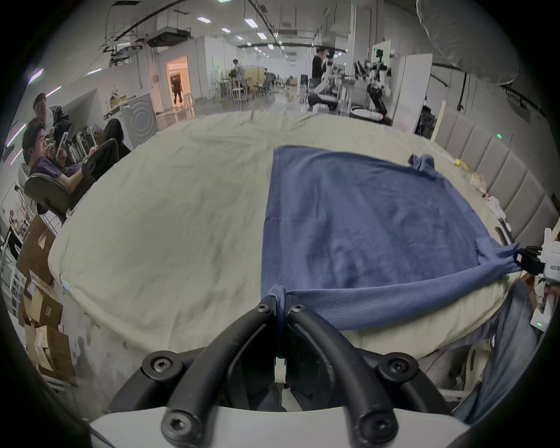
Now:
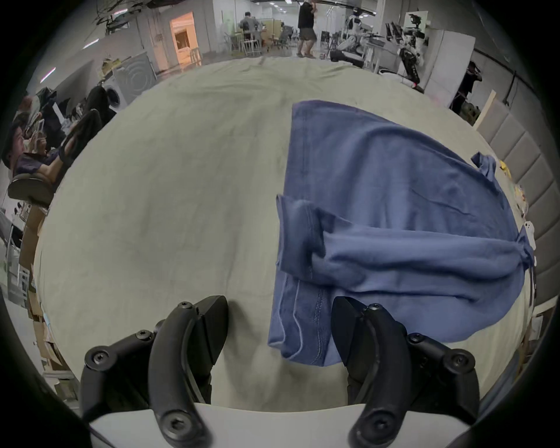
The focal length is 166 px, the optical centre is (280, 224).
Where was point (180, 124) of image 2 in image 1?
[207, 159]
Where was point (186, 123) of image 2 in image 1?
[211, 159]
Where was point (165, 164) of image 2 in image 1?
[206, 180]
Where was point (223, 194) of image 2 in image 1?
[245, 191]
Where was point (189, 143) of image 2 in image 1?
[219, 170]
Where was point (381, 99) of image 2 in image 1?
[333, 137]
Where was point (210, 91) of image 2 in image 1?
[220, 139]
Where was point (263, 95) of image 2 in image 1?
[256, 144]
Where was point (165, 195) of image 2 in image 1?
[212, 192]
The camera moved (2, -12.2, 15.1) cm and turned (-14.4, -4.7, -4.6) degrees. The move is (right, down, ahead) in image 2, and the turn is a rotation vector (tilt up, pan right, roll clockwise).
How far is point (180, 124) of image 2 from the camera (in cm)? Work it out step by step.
In image 1: (207, 159)
Lens distortion: too large to triangulate
Depth by eye ≈ 22.0 cm
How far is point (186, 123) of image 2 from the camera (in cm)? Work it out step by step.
In image 1: (211, 159)
Lens distortion: too large to triangulate
Depth by eye ≈ 21.7 cm
